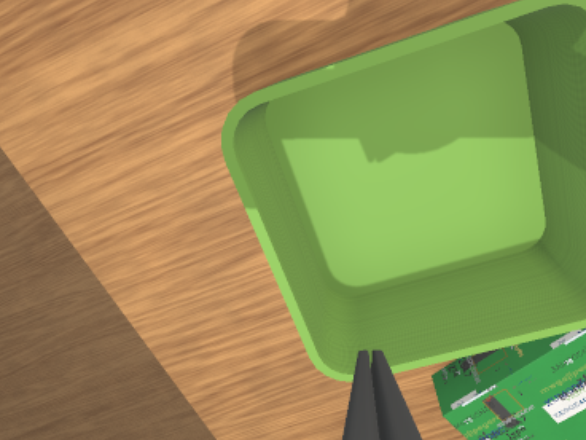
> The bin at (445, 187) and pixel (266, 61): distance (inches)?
It comes to 5.2in.
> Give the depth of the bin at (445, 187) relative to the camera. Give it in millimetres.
That's 250mm.
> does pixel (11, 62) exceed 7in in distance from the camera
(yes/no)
yes
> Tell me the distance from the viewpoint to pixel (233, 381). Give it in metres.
Close to 0.333m.
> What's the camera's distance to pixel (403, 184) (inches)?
That's 9.9in.
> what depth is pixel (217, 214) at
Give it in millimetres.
Looks like 278mm.
